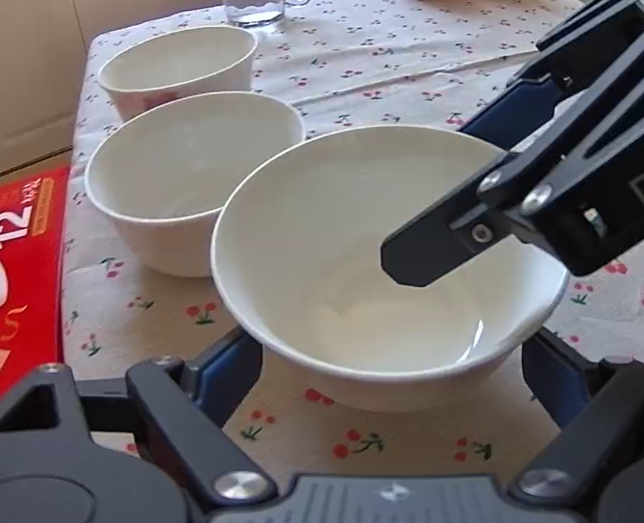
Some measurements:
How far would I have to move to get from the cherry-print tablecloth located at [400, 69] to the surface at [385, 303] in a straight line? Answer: 28.0 centimeters
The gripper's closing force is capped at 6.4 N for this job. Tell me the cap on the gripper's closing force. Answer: The closing force is capped at 6.4 N.
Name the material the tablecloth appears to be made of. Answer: Woven fabric, perhaps cotton.
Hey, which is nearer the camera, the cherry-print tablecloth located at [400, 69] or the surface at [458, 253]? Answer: the surface at [458, 253]
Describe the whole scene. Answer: Three white bowls stand in a row on a pale tablecloth printed with small red cherries, and a dark gripper is around the nearest one. A red package with white and yellow lettering lies at the left edge. A clear glass vessel is partly visible at the top.
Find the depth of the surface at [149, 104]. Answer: 28.5 centimeters
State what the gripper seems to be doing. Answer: It seems to be picking up or setting down the nearest white bowl.
